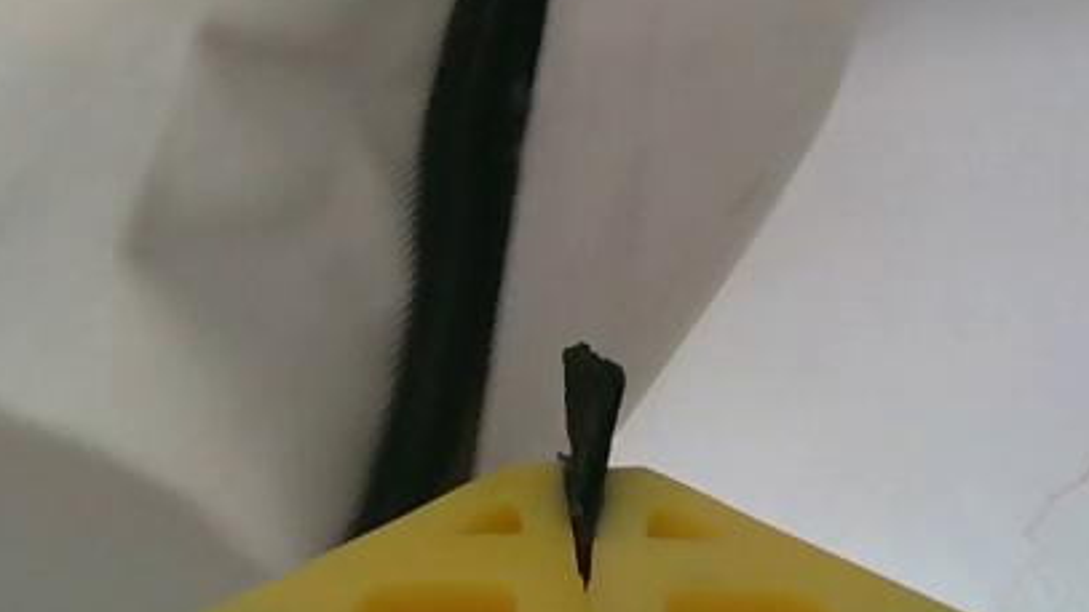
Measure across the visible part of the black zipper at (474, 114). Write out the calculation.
True span ≈ 1.7 cm
Edge pixels: (429, 106), (524, 123)
Span in pixels = √((524 - 429)² + (123 - 106)²) = 97 px
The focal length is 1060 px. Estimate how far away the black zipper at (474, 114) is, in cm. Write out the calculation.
Distance from the camera = focal length · true span / span in pixels = 1060 · 1.7 / 97 = 18.6 cm
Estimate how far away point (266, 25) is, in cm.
17.4
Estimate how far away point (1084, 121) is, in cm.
19.3
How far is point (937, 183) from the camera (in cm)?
19.6
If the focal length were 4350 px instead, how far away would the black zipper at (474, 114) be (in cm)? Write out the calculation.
Distance from the camera = focal length · true span / span in pixels = 4350 · 1.7 / 97 = 76.2 cm
